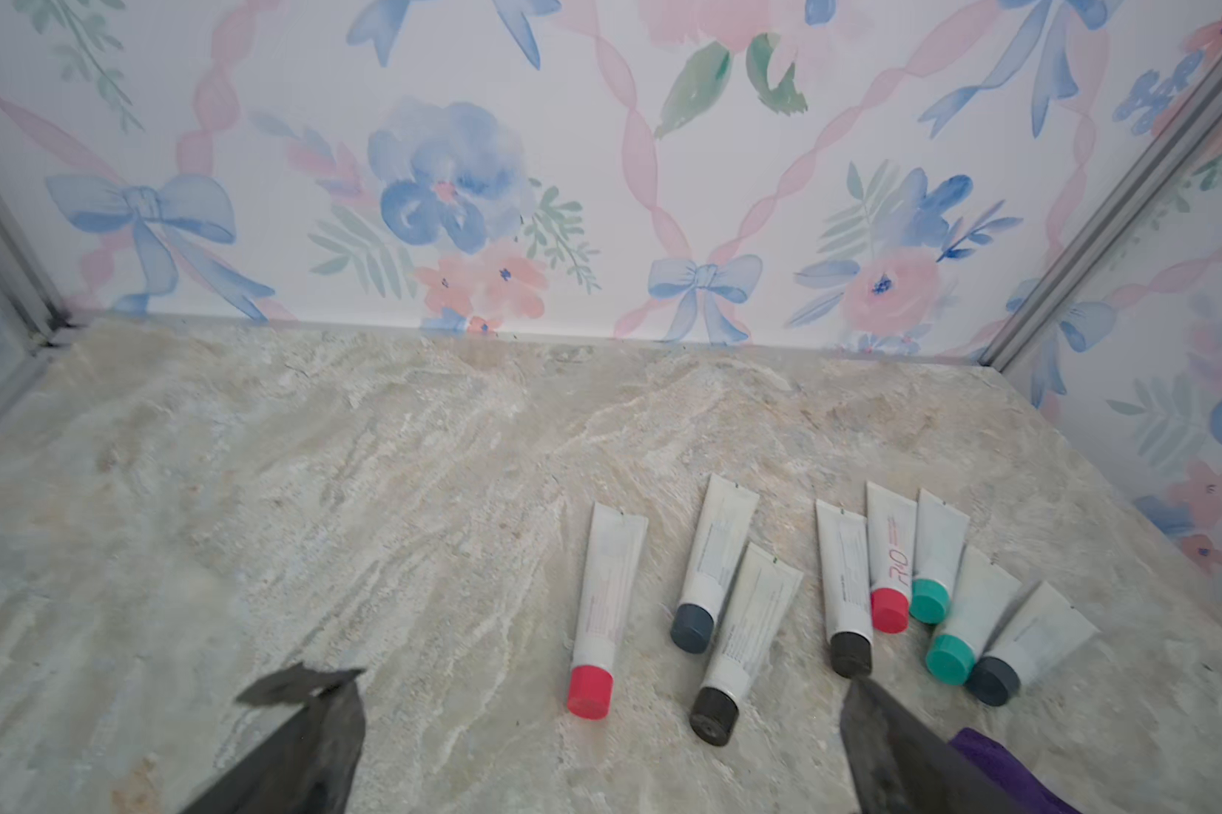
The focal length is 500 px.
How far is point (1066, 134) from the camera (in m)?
0.534
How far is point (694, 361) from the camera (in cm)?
57.8
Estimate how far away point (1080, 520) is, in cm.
51.6
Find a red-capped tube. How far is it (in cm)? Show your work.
Location: (608, 593)
Edges: (578, 717), (621, 512)
Apparent span = sqrt((621 - 578)**2 + (717 - 512)**2) = 209 px
Physical span ~ 14.1 cm
Distance from the camera = focal length * physical span / apparent span = 500 * 14.1 / 209 = 33.7 cm
